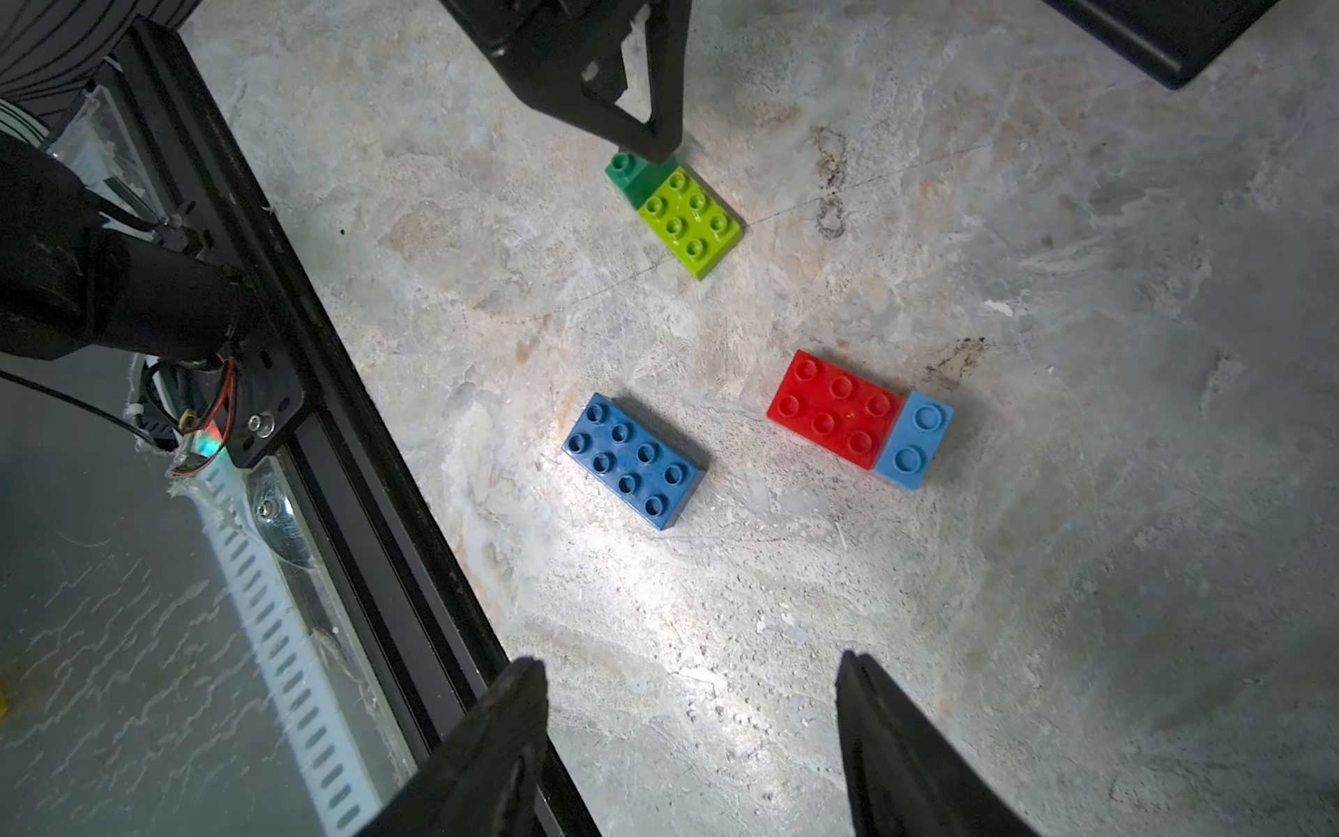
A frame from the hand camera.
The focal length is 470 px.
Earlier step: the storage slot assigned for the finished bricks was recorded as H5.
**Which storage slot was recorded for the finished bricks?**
Slot H5

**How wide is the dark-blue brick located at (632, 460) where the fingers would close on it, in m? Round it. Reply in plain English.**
About 0.03 metres across.

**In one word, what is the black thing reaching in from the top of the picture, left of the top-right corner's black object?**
Gripper

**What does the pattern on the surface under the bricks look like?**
It is mottled grey and white with brownish stains, like worn concrete or stone.

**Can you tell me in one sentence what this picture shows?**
Colourful toy building bricks lie on a mottled grey surface, with black gripper parts and a black metal rail around them.

